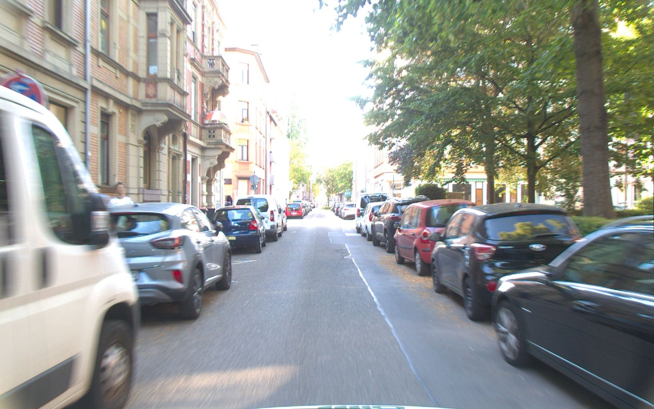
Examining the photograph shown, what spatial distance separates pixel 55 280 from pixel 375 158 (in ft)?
185

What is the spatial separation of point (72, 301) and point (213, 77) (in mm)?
26582

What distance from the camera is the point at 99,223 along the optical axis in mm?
3653

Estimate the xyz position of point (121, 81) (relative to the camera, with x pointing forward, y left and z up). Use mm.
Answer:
(17148, 6567, 3554)

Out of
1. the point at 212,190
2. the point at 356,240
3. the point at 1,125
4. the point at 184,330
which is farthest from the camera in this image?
the point at 212,190

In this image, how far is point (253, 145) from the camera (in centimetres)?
5004

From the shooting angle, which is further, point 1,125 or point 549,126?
point 549,126

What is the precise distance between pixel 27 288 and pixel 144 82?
16.9 m

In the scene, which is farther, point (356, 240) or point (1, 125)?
point (356, 240)

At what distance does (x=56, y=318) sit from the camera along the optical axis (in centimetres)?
315

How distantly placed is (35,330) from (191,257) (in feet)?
14.0

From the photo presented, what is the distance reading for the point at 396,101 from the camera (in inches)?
1118

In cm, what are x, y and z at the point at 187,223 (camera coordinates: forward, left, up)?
(731, 192, -29)

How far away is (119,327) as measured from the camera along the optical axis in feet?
13.3

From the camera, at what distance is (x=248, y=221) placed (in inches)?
667

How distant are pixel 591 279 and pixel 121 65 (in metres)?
15.7

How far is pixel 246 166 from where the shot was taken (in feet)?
163

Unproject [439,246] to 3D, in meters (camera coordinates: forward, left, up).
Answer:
(9.85, -1.92, -0.77)

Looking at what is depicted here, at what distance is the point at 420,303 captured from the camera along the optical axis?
28.2ft

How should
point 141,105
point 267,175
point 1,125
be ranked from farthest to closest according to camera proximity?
point 267,175
point 141,105
point 1,125

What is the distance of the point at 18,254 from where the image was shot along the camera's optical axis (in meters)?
2.79

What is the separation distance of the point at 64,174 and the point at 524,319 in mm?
4109

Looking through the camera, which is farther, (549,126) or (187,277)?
(549,126)
